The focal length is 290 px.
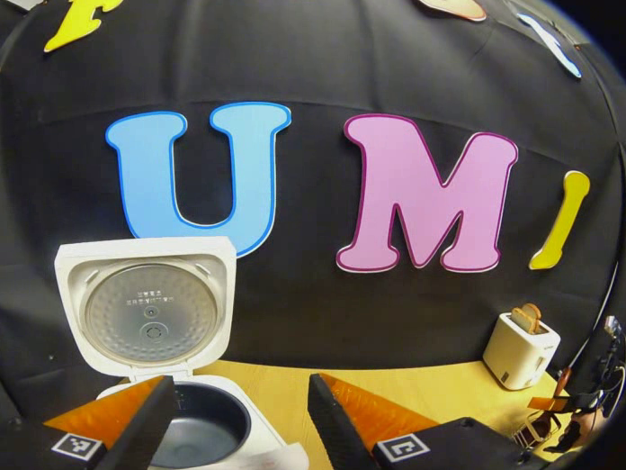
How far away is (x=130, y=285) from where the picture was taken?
30.2 centimetres

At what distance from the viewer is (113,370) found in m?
0.31

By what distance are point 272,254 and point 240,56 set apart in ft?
1.33

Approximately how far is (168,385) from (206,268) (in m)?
0.25

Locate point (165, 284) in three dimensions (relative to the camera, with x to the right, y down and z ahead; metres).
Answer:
(-0.190, 0.074, 0.330)

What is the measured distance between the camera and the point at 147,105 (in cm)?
40.4

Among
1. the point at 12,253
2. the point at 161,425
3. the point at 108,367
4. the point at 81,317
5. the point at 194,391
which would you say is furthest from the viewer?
the point at 12,253

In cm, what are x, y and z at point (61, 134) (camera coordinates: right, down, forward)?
(-49.7, -25.5, 38.9)

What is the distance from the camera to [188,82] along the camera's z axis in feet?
1.32

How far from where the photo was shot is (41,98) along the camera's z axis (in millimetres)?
355

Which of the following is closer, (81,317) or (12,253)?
(81,317)

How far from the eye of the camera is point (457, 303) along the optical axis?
1.833 feet

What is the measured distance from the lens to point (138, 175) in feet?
1.42

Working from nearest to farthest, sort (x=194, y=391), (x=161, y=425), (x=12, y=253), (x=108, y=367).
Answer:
(x=161, y=425), (x=108, y=367), (x=194, y=391), (x=12, y=253)

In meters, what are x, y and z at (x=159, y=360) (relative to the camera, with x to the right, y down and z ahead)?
(-0.228, 0.224, 0.359)

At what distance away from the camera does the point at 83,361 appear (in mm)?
539

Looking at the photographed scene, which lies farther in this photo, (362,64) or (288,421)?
(288,421)

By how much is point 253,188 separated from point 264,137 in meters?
0.10

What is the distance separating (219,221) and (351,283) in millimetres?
271

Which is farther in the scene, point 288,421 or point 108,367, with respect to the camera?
point 288,421

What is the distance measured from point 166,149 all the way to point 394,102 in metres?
0.40

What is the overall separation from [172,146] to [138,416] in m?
0.47

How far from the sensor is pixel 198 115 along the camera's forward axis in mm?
418
